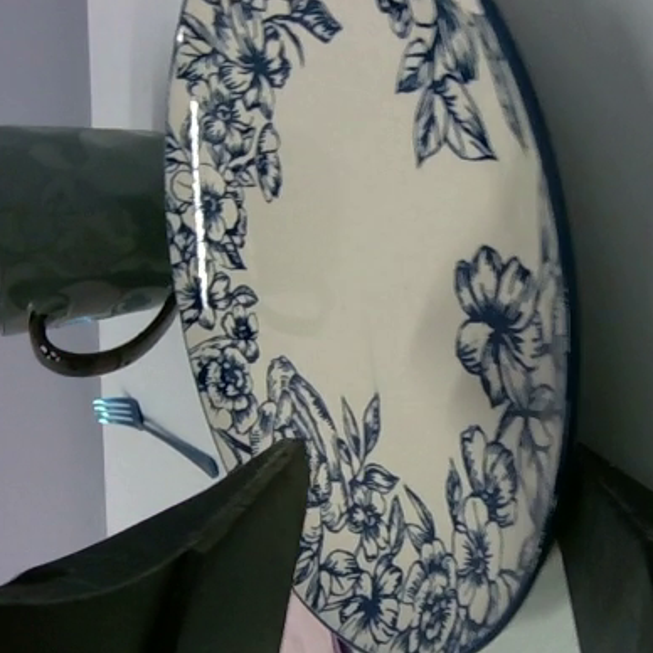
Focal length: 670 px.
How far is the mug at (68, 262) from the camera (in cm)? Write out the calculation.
Physical size: about 10.8 cm
Endpoints: (59, 128), (76, 375)
Size in pixels = sqrt((76 - 59)^2 + (375 - 128)^2) = 248 px
Distance = focal length * physical size / size in pixels = 670 * 10.8 / 248 = 29.2 cm
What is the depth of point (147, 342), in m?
0.29
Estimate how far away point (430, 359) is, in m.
0.18
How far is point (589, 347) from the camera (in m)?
0.14
